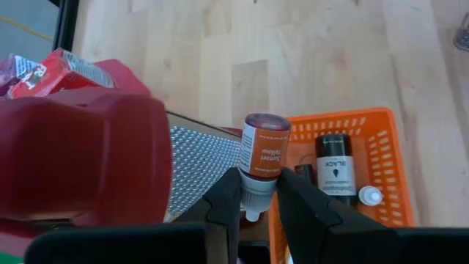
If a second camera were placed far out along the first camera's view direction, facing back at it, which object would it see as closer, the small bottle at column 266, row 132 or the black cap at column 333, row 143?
The black cap.
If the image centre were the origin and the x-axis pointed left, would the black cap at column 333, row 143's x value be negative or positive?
Negative.
